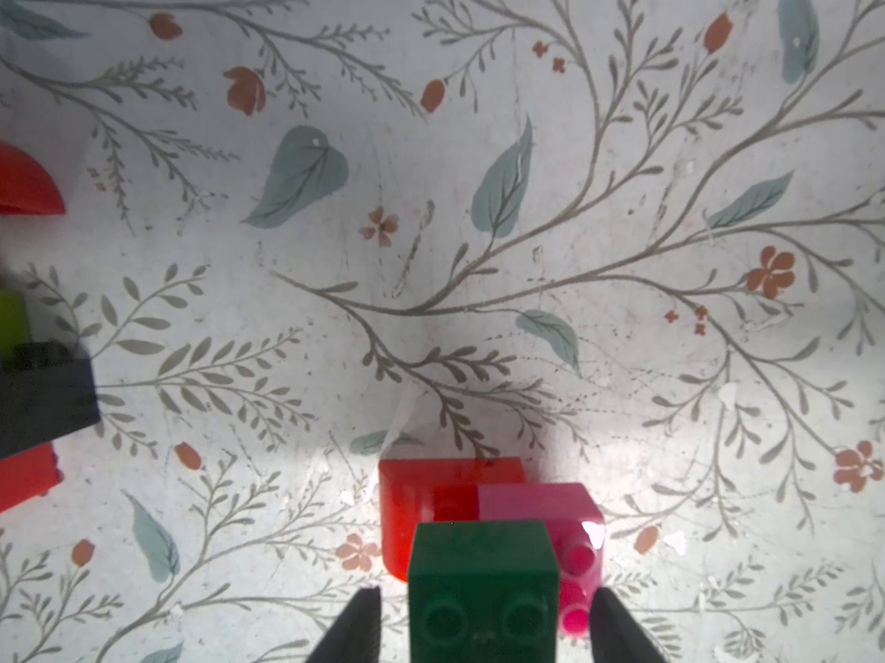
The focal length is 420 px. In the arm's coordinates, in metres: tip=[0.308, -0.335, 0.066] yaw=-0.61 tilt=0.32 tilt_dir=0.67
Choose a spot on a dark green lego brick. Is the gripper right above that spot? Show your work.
Dark green lego brick: at (483, 581)
Going straight down, the gripper lands at: (480, 606)
Error right in the picture ~ -0.001 m
Error up in the picture ~ 0.013 m
Picture right, in the arm's axes = (cos(yaw), sin(yaw)) = (cos(-0.61), sin(-0.61)) = (0.820, -0.573)
Picture up, in the arm's axes = (-sin(yaw), cos(yaw)) = (0.573, 0.820)
Move = error right * picture right + error up * picture up = -0.001 * (0.820, -0.573) + 0.013 * (0.573, 0.820) = (0.007, 0.011) m
Goal = tip + move = (0.308, -0.335) + (0.007, 0.011) = (0.315, -0.324) m
Length of the move = sqrt(0.007**2 + 0.011**2) = 0.013 m
Lined up (within 0.02 m)? 0.013 < 0.02, so yes
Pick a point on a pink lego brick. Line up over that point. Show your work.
Pink lego brick: at (562, 506)
Going straight down, the gripper lands at: (480, 606)
Error right in the picture ~ 0.023 m
Error up in the picture ~ 0.015 m
Picture right, in the arm's axes = (cos(yaw), sin(yaw)) = (cos(-0.61), sin(-0.61)) = (0.820, -0.573)
Picture up, in the arm's axes = (-sin(yaw), cos(yaw)) = (0.573, 0.820)
Move = error right * picture right + error up * picture up = 0.023 * (0.820, -0.573) + 0.015 * (0.573, 0.820) = (0.027, -0.001) m
Goal = tip + move = (0.308, -0.335) + (0.027, -0.001) = (0.335, -0.336) m
Length of the move = sqrt(0.027**2 + (-0.001)**2) = 0.027 m
Already lined up (within 0.02 m)? 0.027 >= 0.02, so no
